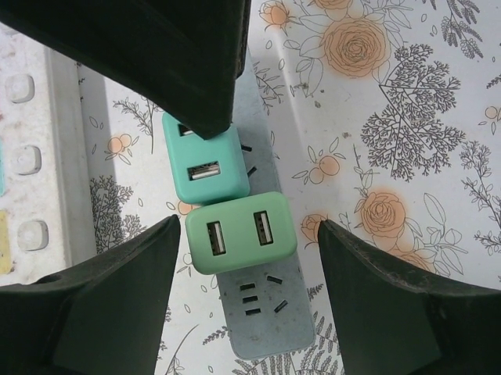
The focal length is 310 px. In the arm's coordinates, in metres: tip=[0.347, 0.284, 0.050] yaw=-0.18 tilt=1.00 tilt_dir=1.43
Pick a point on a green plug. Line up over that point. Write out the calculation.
Green plug: at (239, 230)
Going straight down, the gripper lands at: (248, 225)
Gap right in the image ~ -0.001 m
Gap up in the image ~ -0.002 m
Image right, in the arm's axes = (cos(yaw), sin(yaw)) = (cos(-0.18), sin(-0.18)) = (0.984, -0.179)
Image up, in the arm's axes = (-sin(yaw), cos(yaw)) = (0.179, 0.984)
Move = gap right * image right + gap up * image up = -0.001 * (0.984, -0.179) + (-0.002) * (0.179, 0.984) = (-0.001, -0.002) m
New position = tip + move = (0.347, 0.284) + (-0.001, -0.002) = (0.346, 0.282) m
Length of the move = sqrt((-0.001)**2 + (-0.002)**2) = 0.002 m
Already lined up (within 0.02 m)? 0.002 < 0.02, so yes
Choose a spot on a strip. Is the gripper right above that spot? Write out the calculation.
Strip: at (270, 333)
Going straight down, the gripper lands at: (248, 225)
Gap right in the image ~ 0.011 m
Gap up in the image ~ -0.054 m
Image right, in the arm's axes = (cos(yaw), sin(yaw)) = (cos(-0.18), sin(-0.18)) = (0.984, -0.179)
Image up, in the arm's axes = (-sin(yaw), cos(yaw)) = (0.179, 0.984)
Move = gap right * image right + gap up * image up = 0.011 * (0.984, -0.179) + (-0.054) * (0.179, 0.984) = (0.001, -0.055) m
New position = tip + move = (0.347, 0.284) + (0.001, -0.055) = (0.348, 0.229) m
Length of the move = sqrt(0.001**2 + (-0.055)**2) = 0.055 m
Lined up (within 0.02 m)? 0.055 >= 0.02, so no
